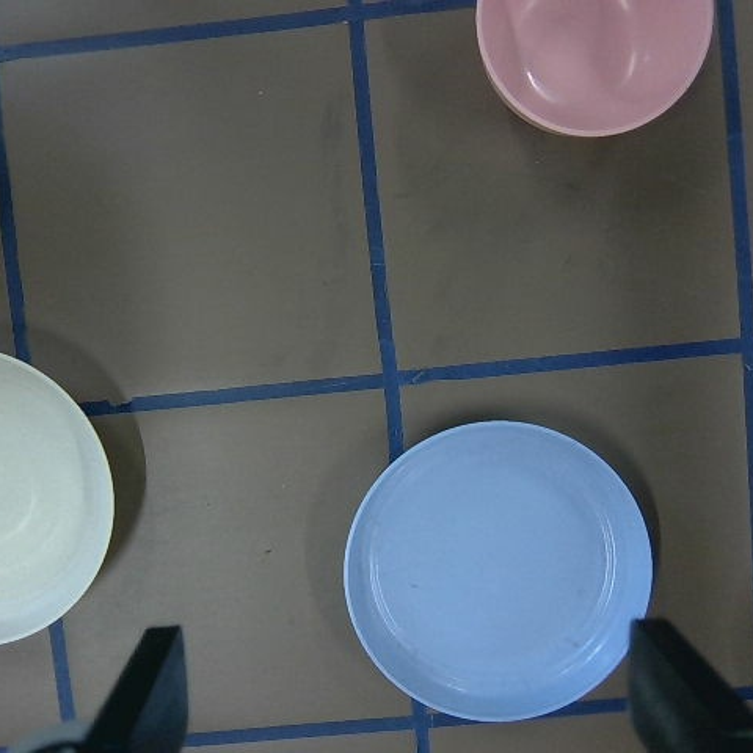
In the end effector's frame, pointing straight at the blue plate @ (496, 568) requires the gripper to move down.
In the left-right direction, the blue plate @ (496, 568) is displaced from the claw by 8.7 cm right.
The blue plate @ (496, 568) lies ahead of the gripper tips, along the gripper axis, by 32.4 cm.
